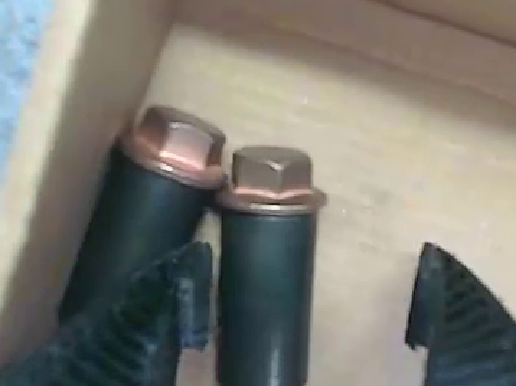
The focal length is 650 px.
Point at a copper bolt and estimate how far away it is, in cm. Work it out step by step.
Location: (173, 141)
Edges: (135, 127), (219, 161)
Size in pixels = √((219 − 135)² + (161 − 127)²) = 91 px
Real size ≈ 1.6 cm
Distance = focal length × real size ÷ size in pixels = 650 × 1.6 ÷ 91 = 11.4 cm
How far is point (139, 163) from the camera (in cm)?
11.5
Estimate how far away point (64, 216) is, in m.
0.096
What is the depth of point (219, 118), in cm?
13.2
